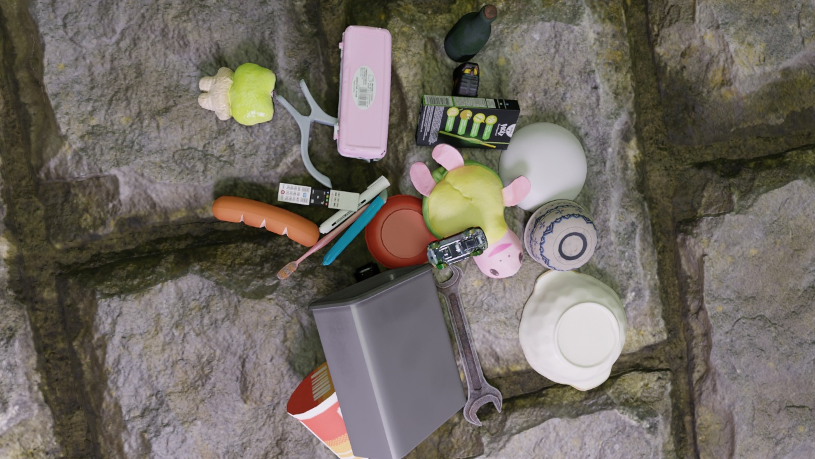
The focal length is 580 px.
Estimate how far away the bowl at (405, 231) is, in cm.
92.0
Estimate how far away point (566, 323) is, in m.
0.927
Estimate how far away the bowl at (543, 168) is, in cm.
94.1
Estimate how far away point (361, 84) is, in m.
0.862
